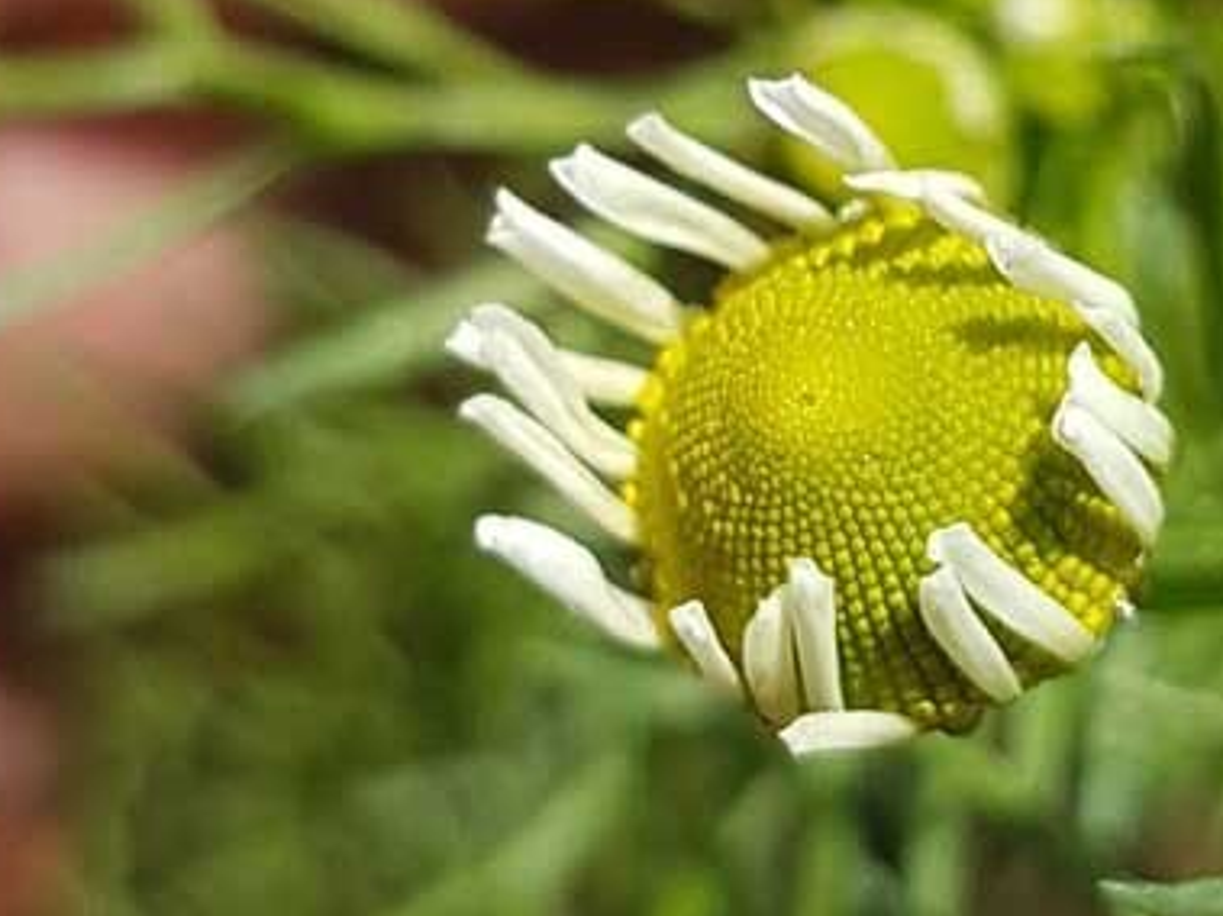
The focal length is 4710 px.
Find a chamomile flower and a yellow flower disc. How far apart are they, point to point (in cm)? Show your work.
Chamomile flower: at (827, 427), depth ≈ 7.0 cm
Yellow flower disc: at (872, 449), depth ≈ 6.9 cm
Gap across the image ≈ 0.1 cm
Depth gap = 7.0 - 6.9 = 0.1 cm
Distance = √(gap across the image² + depth gap²) = √(0.1² + 0.1²) = 0.1 cm
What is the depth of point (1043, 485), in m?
0.07
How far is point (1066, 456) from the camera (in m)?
0.07
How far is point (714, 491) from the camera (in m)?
0.07
